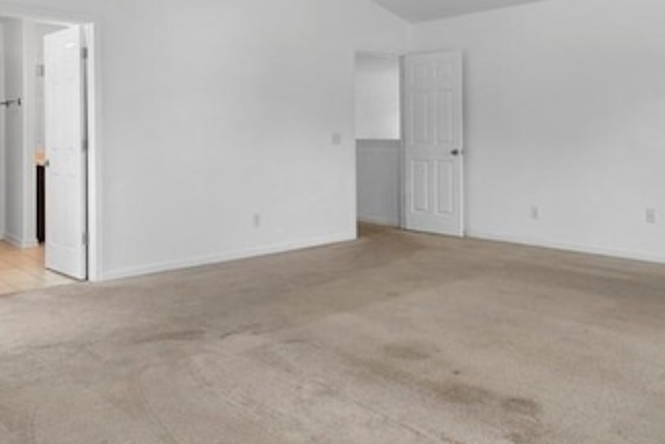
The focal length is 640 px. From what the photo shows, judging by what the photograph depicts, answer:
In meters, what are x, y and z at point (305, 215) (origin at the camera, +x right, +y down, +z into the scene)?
(-0.25, -0.08, 6.43)

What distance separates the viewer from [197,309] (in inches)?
169

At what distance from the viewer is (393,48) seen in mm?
7140

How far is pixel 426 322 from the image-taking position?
12.9ft

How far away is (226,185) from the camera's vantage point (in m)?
5.79

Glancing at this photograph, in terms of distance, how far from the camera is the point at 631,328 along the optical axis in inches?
147

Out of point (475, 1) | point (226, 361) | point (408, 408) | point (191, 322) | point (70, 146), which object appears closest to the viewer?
point (408, 408)

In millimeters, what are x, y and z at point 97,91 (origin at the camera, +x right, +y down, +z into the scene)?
(-1804, -1024, 4948)

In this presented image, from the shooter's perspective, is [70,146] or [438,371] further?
[70,146]

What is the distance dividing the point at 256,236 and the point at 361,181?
9.11ft

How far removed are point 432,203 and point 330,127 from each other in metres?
1.60

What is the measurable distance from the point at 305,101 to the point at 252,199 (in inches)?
44.6

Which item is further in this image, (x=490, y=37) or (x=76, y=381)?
(x=490, y=37)

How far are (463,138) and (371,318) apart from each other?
3.45 m

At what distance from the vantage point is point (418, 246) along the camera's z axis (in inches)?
255

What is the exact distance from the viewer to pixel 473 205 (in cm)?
699

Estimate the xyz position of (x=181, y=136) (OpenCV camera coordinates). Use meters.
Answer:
(-1.27, -0.75, 5.45)

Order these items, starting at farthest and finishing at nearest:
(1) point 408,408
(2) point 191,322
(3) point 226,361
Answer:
(2) point 191,322 → (3) point 226,361 → (1) point 408,408

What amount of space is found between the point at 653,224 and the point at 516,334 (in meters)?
2.65

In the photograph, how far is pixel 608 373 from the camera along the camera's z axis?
306 cm

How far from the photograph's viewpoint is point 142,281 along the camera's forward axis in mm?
5127

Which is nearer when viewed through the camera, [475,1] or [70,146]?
[70,146]

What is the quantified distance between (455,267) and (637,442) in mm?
3103
